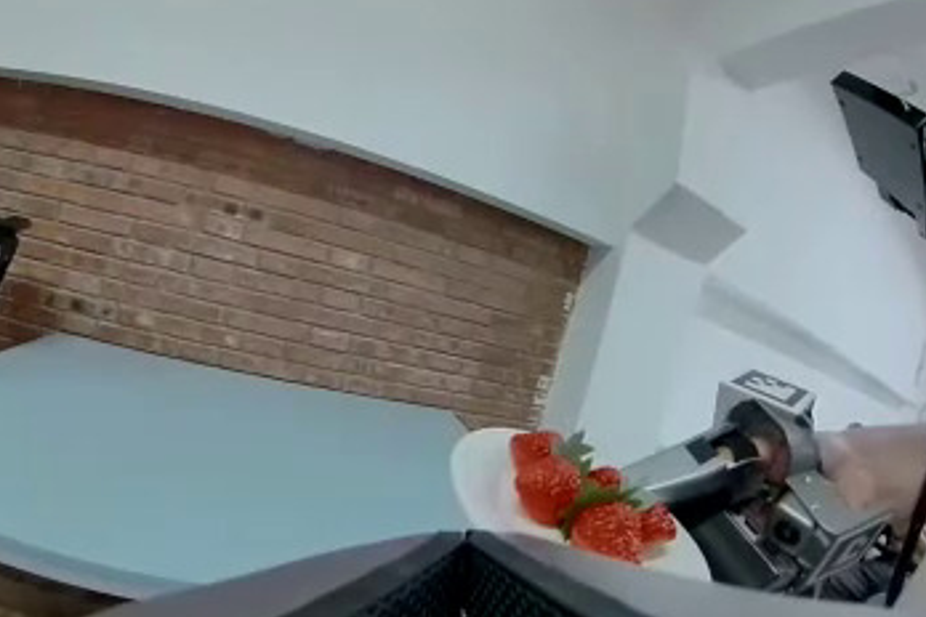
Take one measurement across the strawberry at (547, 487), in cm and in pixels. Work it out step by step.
Physical span ~ 3.1 cm
Edges: (526, 509), (571, 464)
Span in the image = sqrt((571 - 526)**2 + (509 - 464)**2) = 64 px
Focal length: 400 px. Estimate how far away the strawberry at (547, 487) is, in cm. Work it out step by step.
Distance from the camera = focal length * physical span / span in the image = 400 * 3.1 / 64 = 19.4 cm
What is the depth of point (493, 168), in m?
1.063
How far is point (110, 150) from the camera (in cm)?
82.1
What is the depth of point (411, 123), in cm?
96.5
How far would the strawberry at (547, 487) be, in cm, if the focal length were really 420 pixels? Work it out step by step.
Distance from the camera = focal length * physical span / span in the image = 420 * 3.1 / 64 = 20.3 cm
